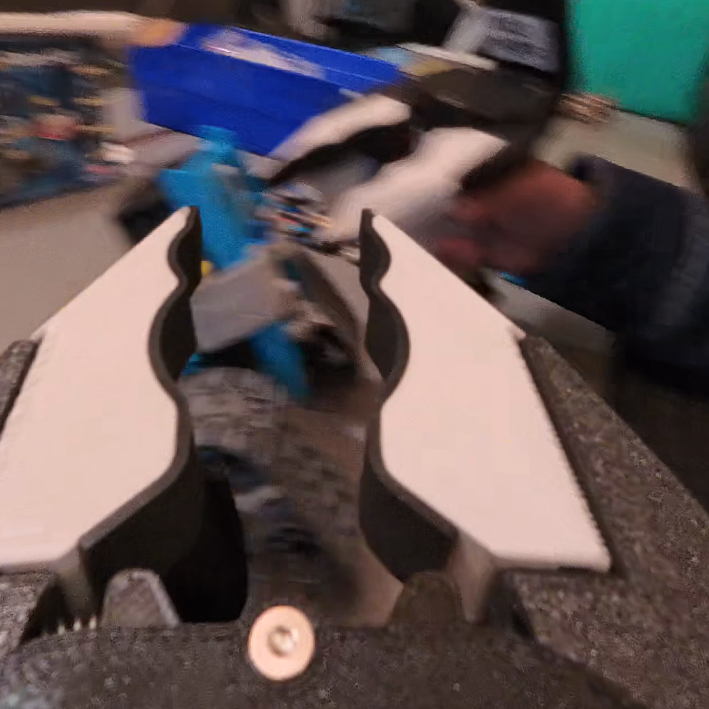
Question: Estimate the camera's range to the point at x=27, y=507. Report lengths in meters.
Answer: about 0.067 meters

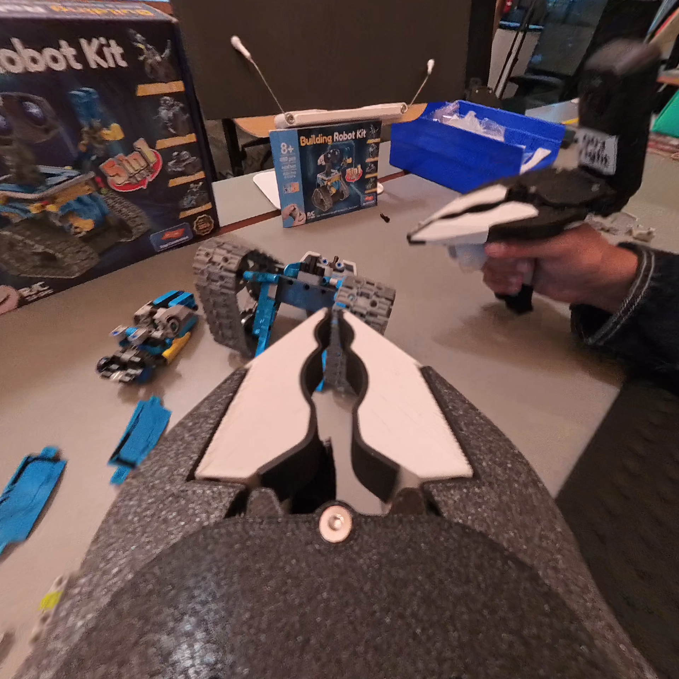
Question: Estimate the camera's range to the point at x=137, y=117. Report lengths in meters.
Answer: about 0.289 meters

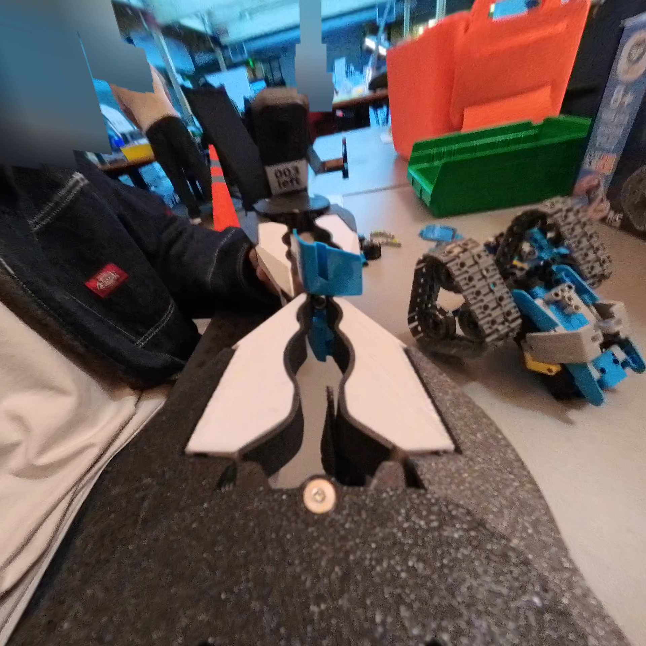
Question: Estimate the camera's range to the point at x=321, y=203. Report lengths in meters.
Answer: about 0.259 meters

